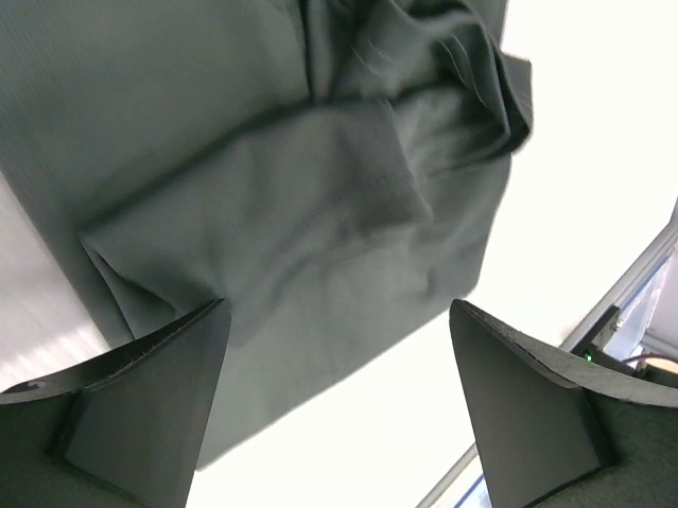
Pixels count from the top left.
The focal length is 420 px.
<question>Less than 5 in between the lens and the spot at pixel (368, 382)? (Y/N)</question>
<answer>N</answer>
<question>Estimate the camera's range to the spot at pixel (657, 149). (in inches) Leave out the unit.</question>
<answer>17.3</answer>
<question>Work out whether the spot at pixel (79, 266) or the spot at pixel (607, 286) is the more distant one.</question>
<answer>spot at pixel (607, 286)</answer>
